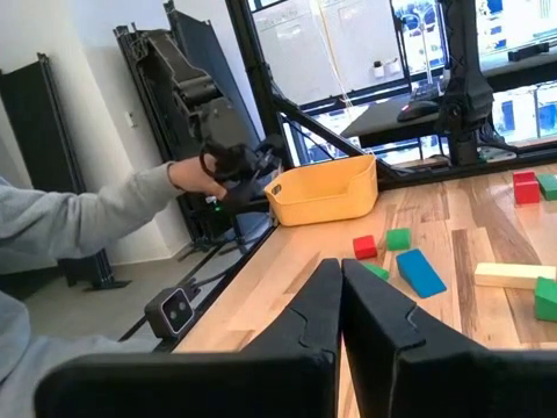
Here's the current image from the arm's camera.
camera depth of point column 259, row 88 (millimetres) = 764
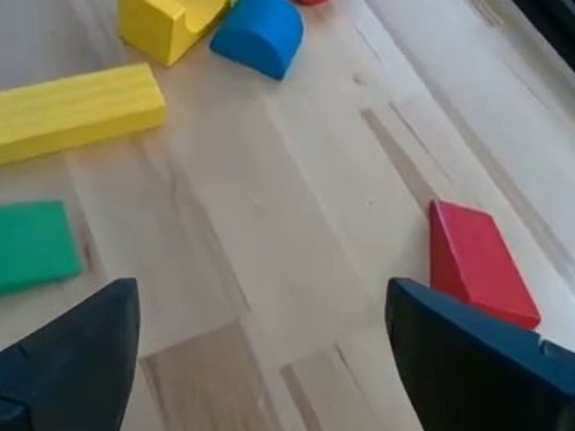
camera depth of the red wedge at column 482, row 263 (millimetres) = 207
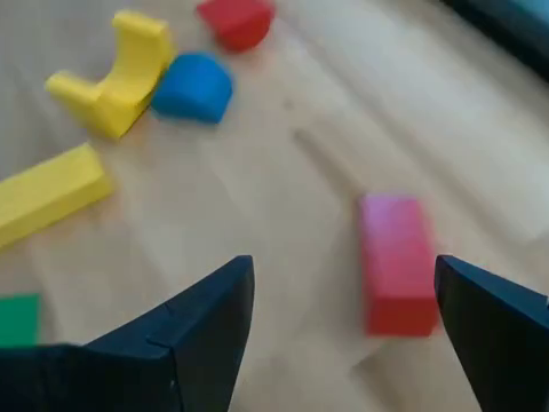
camera depth of point column 58, row 213 (millimetres) = 186
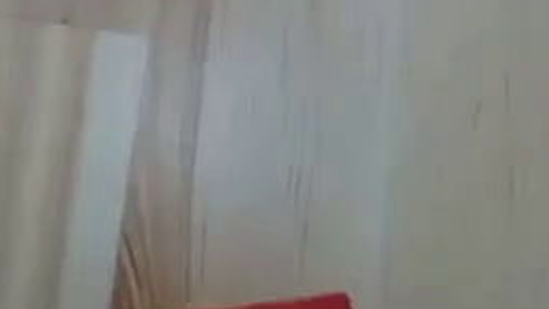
camera depth of point column 31, row 13 (millimetres) = 120
